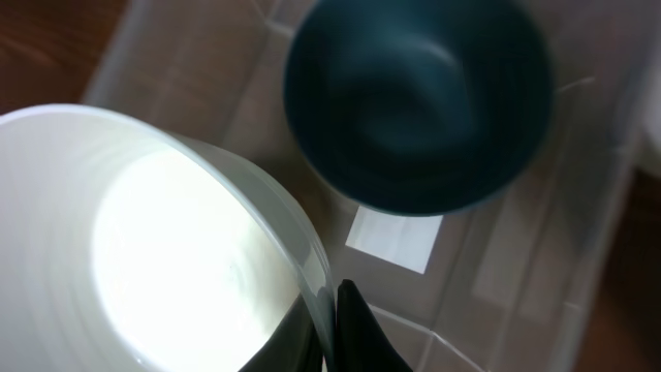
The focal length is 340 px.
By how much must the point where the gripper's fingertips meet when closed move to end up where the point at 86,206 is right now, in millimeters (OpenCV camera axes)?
(-84, -27, 21)

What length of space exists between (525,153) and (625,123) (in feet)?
0.547

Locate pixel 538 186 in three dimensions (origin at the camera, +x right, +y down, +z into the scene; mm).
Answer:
(187, 2, 295)

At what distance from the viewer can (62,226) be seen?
11.4cm

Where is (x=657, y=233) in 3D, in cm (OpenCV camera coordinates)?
(28.3, 4.1, 28.5)

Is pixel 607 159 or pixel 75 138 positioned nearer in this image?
pixel 75 138

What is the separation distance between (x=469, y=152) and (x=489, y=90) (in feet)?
0.159

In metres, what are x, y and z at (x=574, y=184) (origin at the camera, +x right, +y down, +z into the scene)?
(0.218, 0.000, 0.293)

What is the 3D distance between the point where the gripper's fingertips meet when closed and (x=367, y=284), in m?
0.206

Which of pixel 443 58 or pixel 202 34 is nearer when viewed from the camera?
pixel 443 58

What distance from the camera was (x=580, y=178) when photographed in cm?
29.3

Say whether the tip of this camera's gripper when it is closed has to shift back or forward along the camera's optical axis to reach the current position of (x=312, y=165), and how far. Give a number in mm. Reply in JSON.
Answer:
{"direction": "forward", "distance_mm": 115}

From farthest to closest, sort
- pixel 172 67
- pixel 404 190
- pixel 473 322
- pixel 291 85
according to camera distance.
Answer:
pixel 172 67
pixel 473 322
pixel 404 190
pixel 291 85

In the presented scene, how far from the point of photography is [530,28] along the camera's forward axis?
0.681ft

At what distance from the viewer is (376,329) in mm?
71

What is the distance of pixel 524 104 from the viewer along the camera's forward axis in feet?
0.736

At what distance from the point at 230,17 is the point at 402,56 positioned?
0.571 ft

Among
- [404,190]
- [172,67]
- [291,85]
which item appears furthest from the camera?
[172,67]

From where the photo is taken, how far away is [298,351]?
66 mm

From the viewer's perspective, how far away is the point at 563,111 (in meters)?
0.301

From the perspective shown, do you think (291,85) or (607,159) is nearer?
(291,85)

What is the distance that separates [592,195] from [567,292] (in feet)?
0.287

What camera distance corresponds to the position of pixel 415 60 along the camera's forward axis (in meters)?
0.275

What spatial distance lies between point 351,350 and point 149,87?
1.105 feet

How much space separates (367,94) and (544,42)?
0.126 meters

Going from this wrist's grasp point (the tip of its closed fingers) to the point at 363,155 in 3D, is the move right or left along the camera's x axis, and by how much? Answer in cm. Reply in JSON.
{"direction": "right", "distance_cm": 2.9}

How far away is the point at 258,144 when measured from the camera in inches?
12.16
